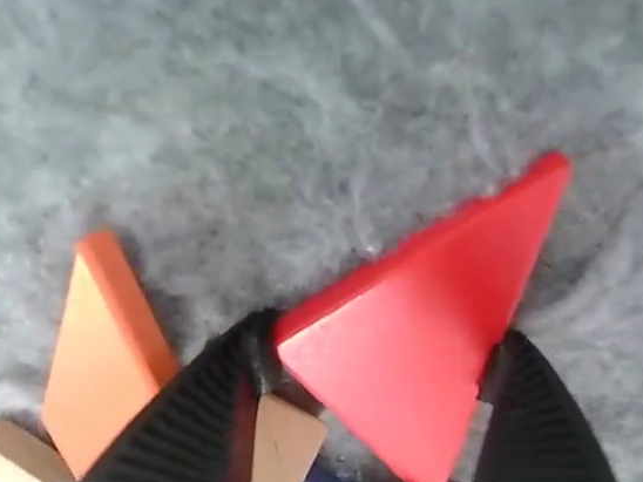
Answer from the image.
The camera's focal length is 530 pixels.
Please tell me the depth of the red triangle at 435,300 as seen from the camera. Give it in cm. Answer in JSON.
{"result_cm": 10.3}
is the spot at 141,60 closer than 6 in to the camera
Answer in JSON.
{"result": true}
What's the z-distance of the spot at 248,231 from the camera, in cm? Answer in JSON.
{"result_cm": 10.6}
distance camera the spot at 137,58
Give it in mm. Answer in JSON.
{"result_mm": 90}
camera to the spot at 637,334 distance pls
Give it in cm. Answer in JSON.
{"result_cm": 11.5}
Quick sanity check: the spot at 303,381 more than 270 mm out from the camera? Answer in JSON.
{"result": false}
